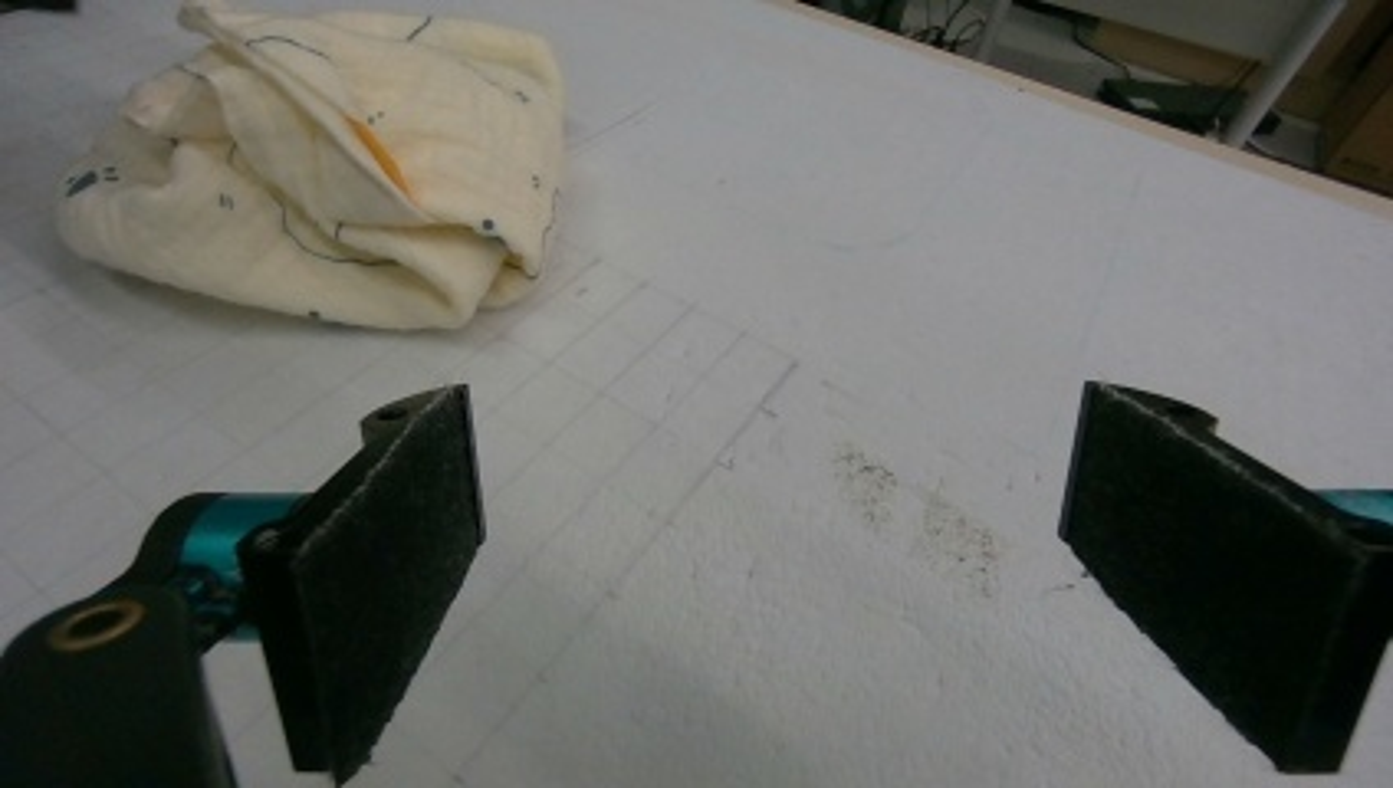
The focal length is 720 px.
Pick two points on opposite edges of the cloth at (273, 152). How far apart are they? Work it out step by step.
Actual size ≈ 13.8 cm
Opposite edges: (106, 128), (558, 193)
Size in the image = √((558 − 106)² + (193 − 128)²) = 457 px
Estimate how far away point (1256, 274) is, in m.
0.282
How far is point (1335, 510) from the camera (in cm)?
6.4
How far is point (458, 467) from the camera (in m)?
0.094
